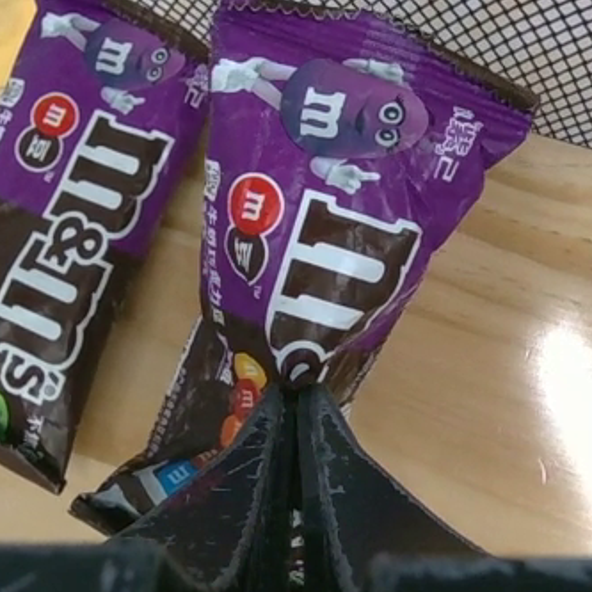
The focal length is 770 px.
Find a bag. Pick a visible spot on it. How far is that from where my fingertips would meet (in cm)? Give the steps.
Where the fingertips would meet: pixel (298, 399), depth ≈ 14.9 cm
Bag: pixel (329, 200), depth ≈ 13.5 cm
Ahead = object depth - fingertip depth = 13.5 - 14.9 = -1.4 cm
Right of the fingertips ≈ 0.6 cm
Down from the fingertips ≈ -3.7 cm
Total distance = √(ahead² + right² + down²) = √((-1.4)² + 0.6² + (-3.7)²) = 4.0 cm
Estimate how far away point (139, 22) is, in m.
0.189
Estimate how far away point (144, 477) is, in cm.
15.9
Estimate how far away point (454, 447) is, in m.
0.192
